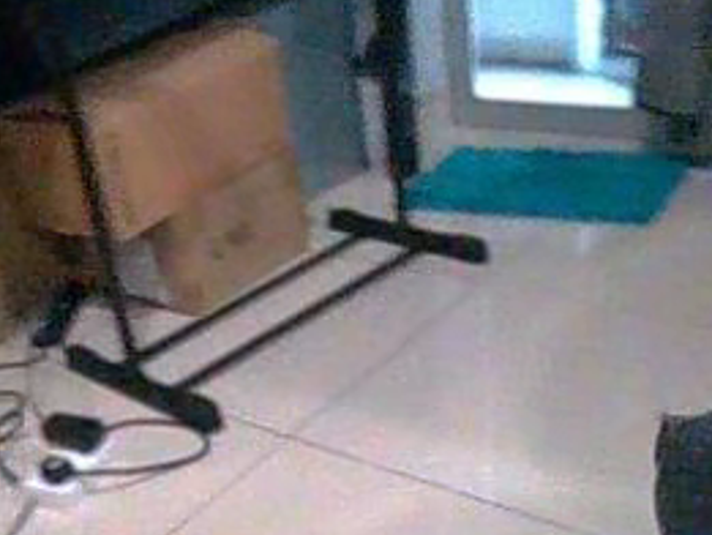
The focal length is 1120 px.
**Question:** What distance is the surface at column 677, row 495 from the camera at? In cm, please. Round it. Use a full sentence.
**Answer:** Relative to the camera, the surface at column 677, row 495 sits at a depth of 10 cm.

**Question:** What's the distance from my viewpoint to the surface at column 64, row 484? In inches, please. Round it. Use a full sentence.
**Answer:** The camera is separated from the surface at column 64, row 484 by 59 in.

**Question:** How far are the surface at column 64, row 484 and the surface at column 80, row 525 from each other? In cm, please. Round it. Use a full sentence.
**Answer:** The vector from the surface at column 64, row 484 to the surface at column 80, row 525 has a length of 7 cm.

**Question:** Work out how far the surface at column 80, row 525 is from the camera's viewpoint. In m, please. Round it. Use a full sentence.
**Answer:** The range from the camera to the surface at column 80, row 525 is 1.44 m.

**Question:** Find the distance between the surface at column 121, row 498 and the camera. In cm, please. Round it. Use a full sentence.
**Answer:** In this image, the depth of the surface at column 121, row 498 is roughly 149 cm.

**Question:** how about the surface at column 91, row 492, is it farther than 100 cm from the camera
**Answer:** yep

